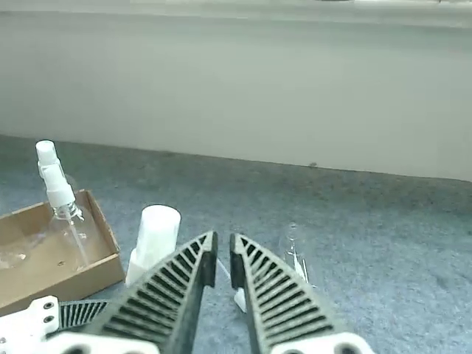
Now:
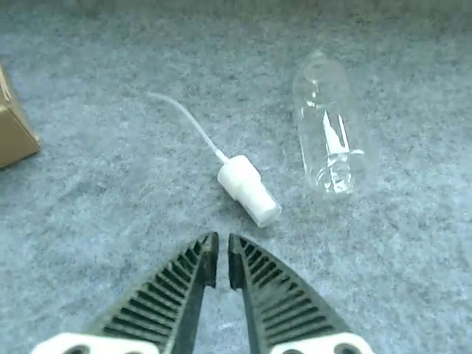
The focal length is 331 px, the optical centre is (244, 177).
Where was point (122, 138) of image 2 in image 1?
hidden
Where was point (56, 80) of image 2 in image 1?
[132, 232]
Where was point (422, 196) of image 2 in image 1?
[356, 312]
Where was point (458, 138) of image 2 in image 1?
[379, 276]
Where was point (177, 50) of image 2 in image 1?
[207, 214]
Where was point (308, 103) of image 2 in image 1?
[288, 253]
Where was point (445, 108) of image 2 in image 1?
[372, 257]
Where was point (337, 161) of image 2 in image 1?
hidden
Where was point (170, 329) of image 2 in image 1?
on the gripper
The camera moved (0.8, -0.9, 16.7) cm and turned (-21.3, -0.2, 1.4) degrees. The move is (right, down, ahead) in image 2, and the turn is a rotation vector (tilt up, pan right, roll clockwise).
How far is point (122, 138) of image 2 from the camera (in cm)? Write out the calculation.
Same point in image 1: hidden, so can't triangulate
Estimated depth ≈ 24.3 cm
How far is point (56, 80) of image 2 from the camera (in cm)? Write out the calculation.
Same point in image 1: (132, 232)
Lens distortion: small
Without the rotation = (132, 232) rotated by (21.3, 0.2, -1.4) degrees = (132, 110)
Disparity in x = 132 − 56 = 76 px
Pixels from centre = 132 − 244 = -112 px
Depth = (focal length × move right − pixels from centre × move ahead) / disparity = (331 × 0.8 − (-112) × 16.7) / 76 = (264.8 − (-1870.4)) / 76 = 2135.2 / 76 = 28.1 cm
